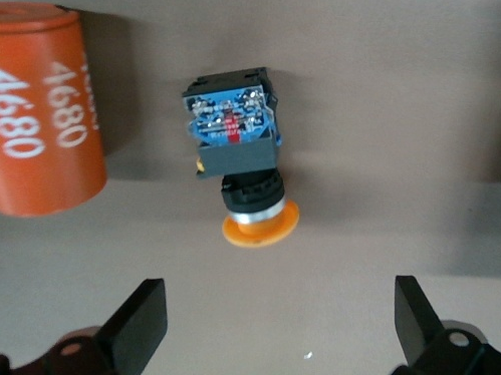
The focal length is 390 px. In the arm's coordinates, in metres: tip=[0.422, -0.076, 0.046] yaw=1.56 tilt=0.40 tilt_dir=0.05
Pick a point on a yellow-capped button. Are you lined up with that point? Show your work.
Yellow-capped button: at (239, 149)
Where the gripper would land: (285, 203)
Error right in the picture: about -0.017 m
Error up in the picture: about 0.051 m
Picture right, in the arm's axes = (cos(yaw), sin(yaw)) = (cos(1.56), sin(1.56)) = (0.011, 1.000)
Picture up, in the arm's axes = (-sin(yaw), cos(yaw)) = (-1.000, 0.011)
Move = error right * picture right + error up * picture up = -0.017 * (0.011, 1.000) + 0.051 * (-1.000, 0.011) = (-0.051, -0.016) m
Target = tip + move = (0.422, -0.076) + (-0.051, -0.016) = (0.371, -0.092) m
Length of the move = sqrt((-0.051)^2 + (-0.016)^2) = 0.053 m
Lined up (within 0.02 m)? 0.053 >= 0.02, so no
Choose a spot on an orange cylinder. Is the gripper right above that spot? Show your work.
Orange cylinder: at (38, 109)
Where the gripper would land: (285, 203)
Error right in the picture: about -0.089 m
Error up in the picture: about 0.076 m
Picture right, in the arm's axes = (cos(yaw), sin(yaw)) = (cos(1.56), sin(1.56)) = (0.011, 1.000)
Picture up, in the arm's axes = (-sin(yaw), cos(yaw)) = (-1.000, 0.011)
Move = error right * picture right + error up * picture up = -0.089 * (0.011, 1.000) + 0.076 * (-1.000, 0.011) = (-0.077, -0.088) m
Target = tip + move = (0.422, -0.076) + (-0.077, -0.088) = (0.345, -0.164) m
Length of the move = sqrt((-0.077)^2 + (-0.088)^2) = 0.117 m
Lined up (within 0.02 m)? 0.117 >= 0.02, so no
